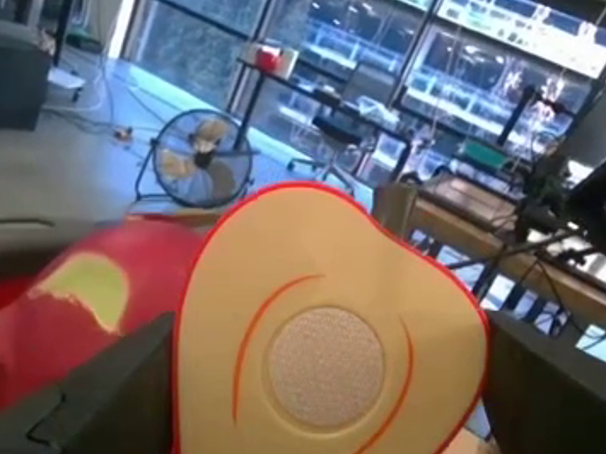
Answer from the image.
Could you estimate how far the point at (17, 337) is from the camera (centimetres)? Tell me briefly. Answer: The point at (17, 337) is at a depth of 15.9 centimetres.
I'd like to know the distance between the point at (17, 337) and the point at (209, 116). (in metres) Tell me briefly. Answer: The point at (17, 337) and the point at (209, 116) are 3.007 metres apart.
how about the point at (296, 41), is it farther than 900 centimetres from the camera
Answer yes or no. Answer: No.
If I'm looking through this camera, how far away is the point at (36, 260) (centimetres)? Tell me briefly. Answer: The point at (36, 260) sits 22.1 centimetres from the camera.
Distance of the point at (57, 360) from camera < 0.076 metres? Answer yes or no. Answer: No.
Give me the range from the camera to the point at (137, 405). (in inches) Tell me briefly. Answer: Along the camera's viewing axis, the point at (137, 405) is 3.0 inches out.
